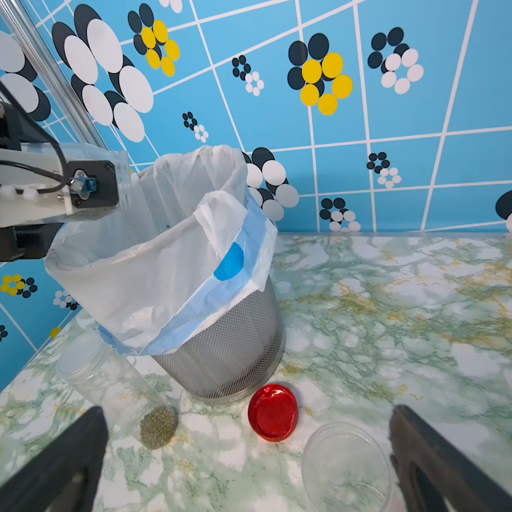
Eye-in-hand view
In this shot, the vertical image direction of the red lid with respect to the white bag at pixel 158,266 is down.
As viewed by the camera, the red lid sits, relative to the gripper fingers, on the right.
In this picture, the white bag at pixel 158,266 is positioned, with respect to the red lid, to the left.
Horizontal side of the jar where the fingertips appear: right
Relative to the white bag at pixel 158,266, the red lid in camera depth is farther.
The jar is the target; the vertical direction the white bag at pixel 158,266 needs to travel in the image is down.
